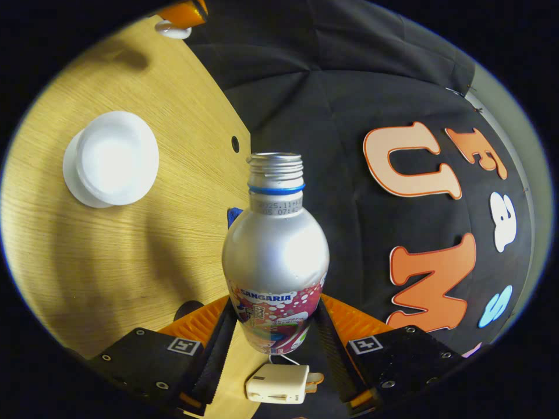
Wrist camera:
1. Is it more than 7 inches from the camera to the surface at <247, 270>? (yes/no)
no
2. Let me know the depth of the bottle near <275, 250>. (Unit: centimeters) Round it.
Maybe 8 centimeters.
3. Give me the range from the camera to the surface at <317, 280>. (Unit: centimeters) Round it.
I'd estimate 9 centimeters.
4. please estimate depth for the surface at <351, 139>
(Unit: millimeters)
Maybe 432 millimeters.
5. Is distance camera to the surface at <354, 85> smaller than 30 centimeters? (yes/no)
no
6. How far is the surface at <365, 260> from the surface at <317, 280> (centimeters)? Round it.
My estimate is 34 centimeters.
